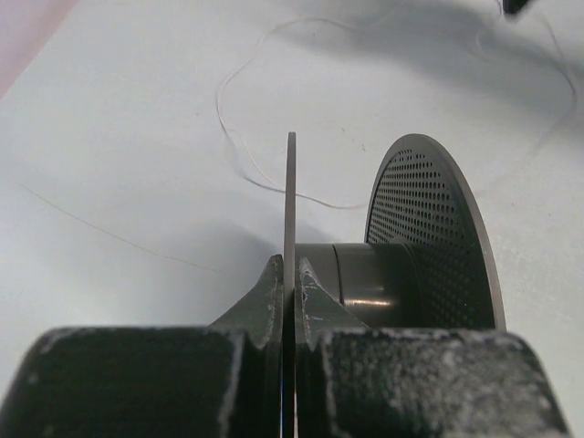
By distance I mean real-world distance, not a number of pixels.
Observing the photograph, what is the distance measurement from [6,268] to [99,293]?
0.10 metres

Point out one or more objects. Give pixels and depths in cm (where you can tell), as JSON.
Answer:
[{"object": "cables", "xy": [219, 100]}, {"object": "pale matte table", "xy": [109, 138], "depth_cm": 38.6}, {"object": "smooth grey hub", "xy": [366, 281], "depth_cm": 16.7}]

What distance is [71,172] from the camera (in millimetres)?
376

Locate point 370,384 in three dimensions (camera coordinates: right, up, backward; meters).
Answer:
(0.007, -0.015, -0.030)

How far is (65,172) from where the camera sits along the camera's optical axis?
1.235 feet

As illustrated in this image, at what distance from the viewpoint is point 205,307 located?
32.2 cm

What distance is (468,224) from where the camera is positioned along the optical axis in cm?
13.2

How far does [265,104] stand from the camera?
0.39 m

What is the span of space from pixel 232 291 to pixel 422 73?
303 mm

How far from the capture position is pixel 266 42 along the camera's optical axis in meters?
0.41

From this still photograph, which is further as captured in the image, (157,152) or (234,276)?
(157,152)

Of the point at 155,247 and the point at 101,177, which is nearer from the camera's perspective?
the point at 155,247

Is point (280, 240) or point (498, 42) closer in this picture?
point (280, 240)

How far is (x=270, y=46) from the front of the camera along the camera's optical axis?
0.41 metres

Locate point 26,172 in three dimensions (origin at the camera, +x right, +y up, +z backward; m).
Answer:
(-0.288, 0.044, -0.379)

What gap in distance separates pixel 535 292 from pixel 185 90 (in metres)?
0.40

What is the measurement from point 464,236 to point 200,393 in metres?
0.13

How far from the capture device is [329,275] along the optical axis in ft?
0.55
